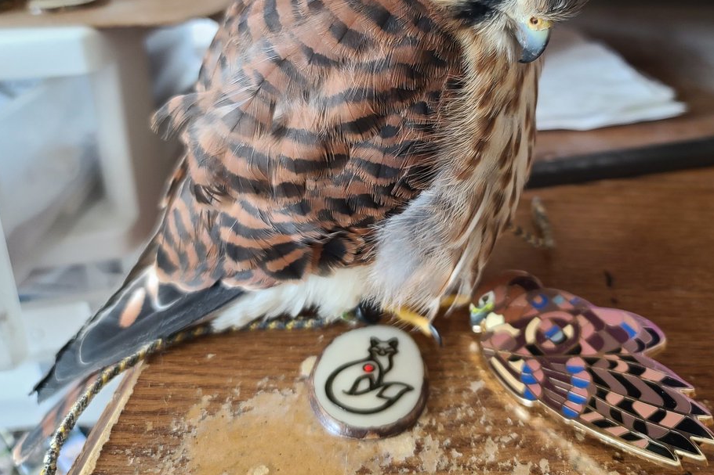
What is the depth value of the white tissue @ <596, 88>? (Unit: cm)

About 35.4 cm

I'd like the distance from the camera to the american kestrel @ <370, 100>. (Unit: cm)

About 19.2 cm

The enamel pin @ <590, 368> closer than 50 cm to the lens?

Yes

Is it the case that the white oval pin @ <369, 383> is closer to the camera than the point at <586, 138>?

Yes

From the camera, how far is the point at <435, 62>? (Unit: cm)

About 19.2 cm

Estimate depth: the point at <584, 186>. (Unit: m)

About 0.299 m

